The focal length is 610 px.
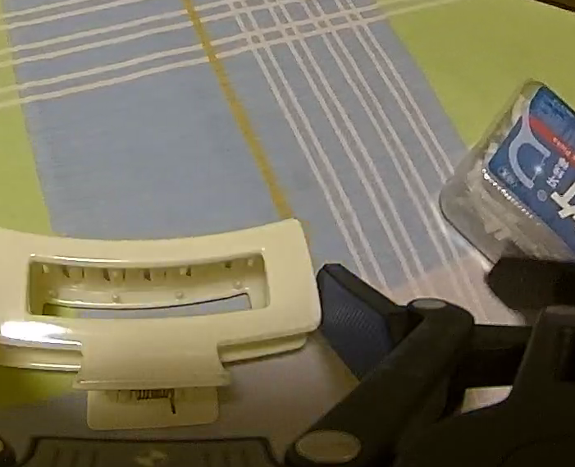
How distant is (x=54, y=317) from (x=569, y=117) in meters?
0.171

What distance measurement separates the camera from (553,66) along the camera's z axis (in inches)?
9.62

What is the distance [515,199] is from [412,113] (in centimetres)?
5.7

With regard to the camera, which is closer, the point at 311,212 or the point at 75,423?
the point at 75,423

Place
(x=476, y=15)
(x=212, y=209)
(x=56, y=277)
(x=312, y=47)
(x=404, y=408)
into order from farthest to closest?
1. (x=476, y=15)
2. (x=312, y=47)
3. (x=212, y=209)
4. (x=56, y=277)
5. (x=404, y=408)

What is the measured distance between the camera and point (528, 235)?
18.4 centimetres

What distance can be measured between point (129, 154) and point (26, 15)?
71 millimetres

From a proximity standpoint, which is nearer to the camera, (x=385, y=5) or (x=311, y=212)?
(x=311, y=212)

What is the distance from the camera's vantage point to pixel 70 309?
0.152 m

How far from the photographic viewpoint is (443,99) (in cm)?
22.4

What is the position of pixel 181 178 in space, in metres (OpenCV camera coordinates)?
(-0.033, -0.017, 0.191)

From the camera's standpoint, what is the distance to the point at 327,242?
19.3 cm

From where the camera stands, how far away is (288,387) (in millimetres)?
170

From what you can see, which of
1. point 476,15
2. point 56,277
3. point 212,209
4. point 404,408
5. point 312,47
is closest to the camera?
point 404,408

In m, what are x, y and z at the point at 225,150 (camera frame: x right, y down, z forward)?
(-0.020, -0.027, 0.197)

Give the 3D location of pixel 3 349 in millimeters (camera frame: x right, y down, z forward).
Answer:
(-66, 30, 134)

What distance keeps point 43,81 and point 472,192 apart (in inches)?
5.82

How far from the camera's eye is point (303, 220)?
0.194 meters

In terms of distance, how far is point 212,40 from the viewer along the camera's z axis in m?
0.213

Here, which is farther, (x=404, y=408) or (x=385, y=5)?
(x=385, y=5)

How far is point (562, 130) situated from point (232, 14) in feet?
0.419

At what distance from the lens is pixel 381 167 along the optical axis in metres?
0.207

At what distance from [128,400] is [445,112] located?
0.493 feet
